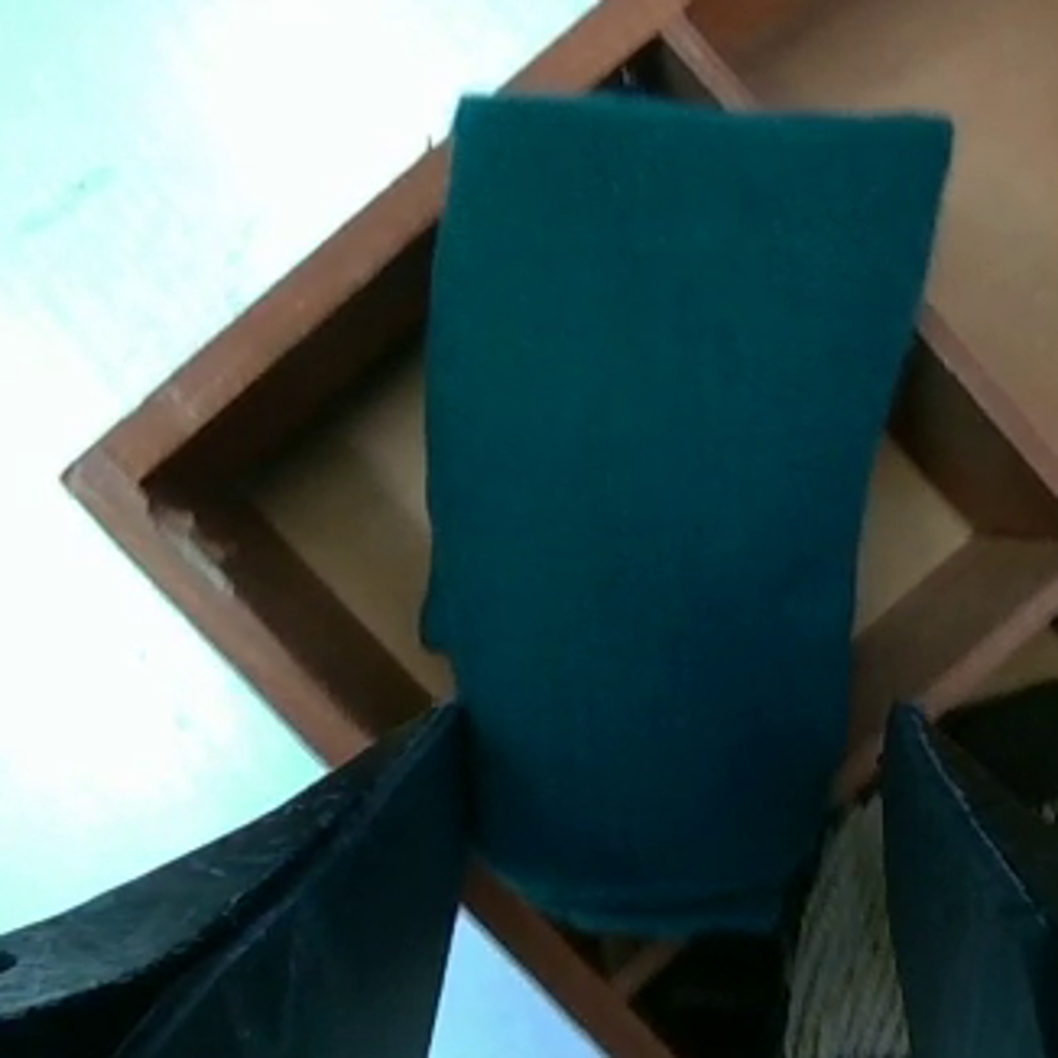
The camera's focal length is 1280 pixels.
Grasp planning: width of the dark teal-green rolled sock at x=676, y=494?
about 4.7 cm
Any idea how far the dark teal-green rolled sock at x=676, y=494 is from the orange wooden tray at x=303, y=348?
about 5.0 cm
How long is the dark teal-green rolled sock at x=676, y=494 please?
about 8.9 cm
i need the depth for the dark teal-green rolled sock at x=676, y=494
about 13.2 cm
